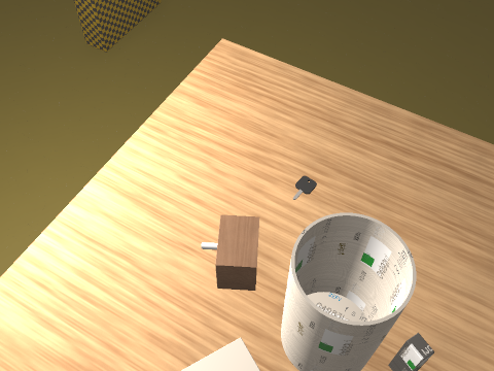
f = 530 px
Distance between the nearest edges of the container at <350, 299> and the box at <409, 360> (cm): 2.1
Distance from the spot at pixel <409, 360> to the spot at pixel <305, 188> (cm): 28.3
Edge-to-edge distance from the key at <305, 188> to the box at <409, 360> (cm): 24.9
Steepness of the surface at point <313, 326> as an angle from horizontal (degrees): 90
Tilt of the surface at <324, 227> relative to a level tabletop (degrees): 90
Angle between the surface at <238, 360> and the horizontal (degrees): 0
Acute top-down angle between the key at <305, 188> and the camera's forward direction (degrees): 37
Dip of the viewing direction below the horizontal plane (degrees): 55
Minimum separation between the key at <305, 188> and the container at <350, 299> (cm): 14.3
